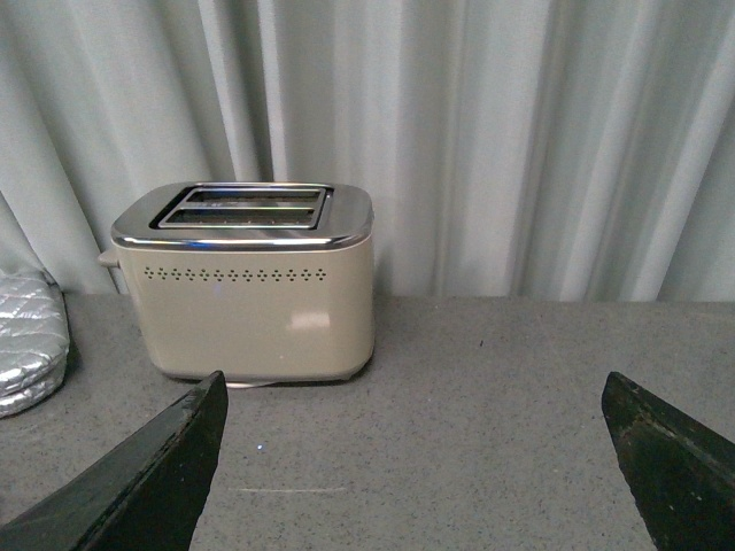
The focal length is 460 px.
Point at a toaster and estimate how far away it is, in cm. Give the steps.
Position in the image: (253, 281)
Edge pixels: (126, 284), (372, 284)
Apparent span = 372 - 126 = 246 px
Actual span: about 23.9 cm
Distance = focal length * actual span / apparent span = 460 * 23.9 / 246 = 44.7 cm
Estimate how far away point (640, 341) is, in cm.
57.1
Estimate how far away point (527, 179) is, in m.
0.578
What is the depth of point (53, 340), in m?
0.505
